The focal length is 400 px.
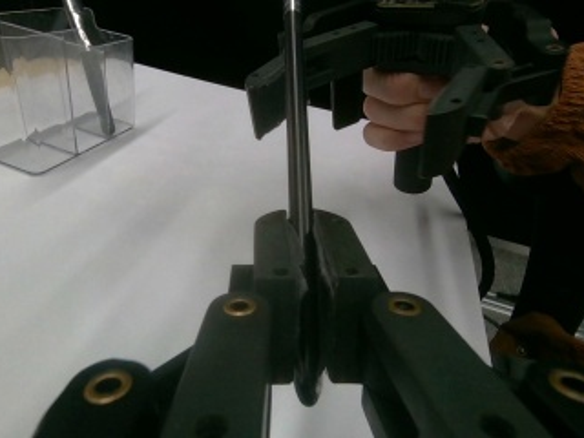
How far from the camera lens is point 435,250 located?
0.31 meters

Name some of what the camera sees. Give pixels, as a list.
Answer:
- handle (294,137)
- clear box (39,90)

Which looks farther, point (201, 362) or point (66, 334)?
point (66, 334)

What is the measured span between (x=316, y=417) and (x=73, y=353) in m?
0.12

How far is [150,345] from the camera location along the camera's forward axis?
193 millimetres

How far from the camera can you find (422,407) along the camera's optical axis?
5.4 cm

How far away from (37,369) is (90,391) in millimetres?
151

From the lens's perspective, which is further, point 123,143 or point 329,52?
point 123,143

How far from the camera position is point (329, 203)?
34.0cm

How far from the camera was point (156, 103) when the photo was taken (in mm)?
449

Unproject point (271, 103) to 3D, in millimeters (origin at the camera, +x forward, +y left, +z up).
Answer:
(164, 9, 48)

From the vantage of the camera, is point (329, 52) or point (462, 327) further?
point (462, 327)

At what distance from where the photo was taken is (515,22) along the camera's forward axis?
0.17 metres

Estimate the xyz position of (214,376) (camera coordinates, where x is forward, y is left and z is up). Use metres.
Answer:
(0.055, 0.011, -0.022)

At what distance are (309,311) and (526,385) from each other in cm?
4.2

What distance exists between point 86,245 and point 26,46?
13.7 cm

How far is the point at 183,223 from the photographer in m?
0.28

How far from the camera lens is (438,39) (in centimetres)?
18.7
